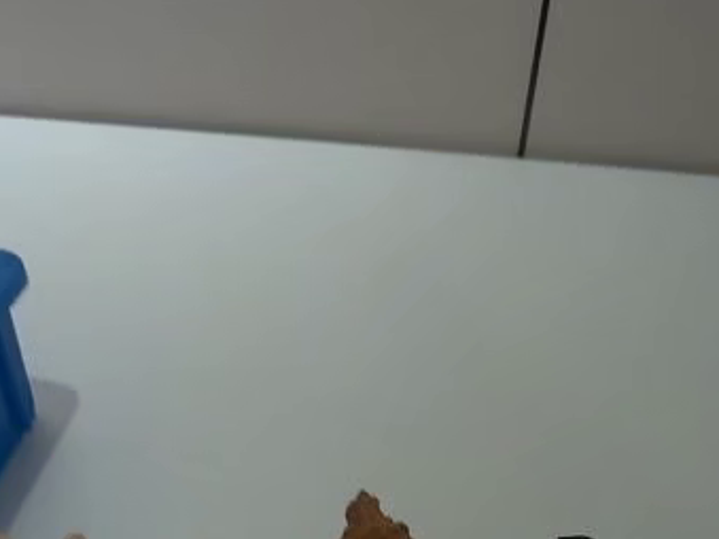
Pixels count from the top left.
How far off is pixel (217, 236) from whoever took this picture?
A. 45.4 centimetres
B. 21.2 centimetres
-> A
Pixel (423, 136) — depth?
A. 152.1 centimetres
B. 91.2 centimetres
C. 54.6 centimetres
-> C
Find out if pixel (560, 85) is farther than 30 centimetres from the camera
A. No
B. Yes
-> B
So is pixel (287, 289) further from the camera than 70 centimetres, would you say?
A. No
B. Yes
-> A
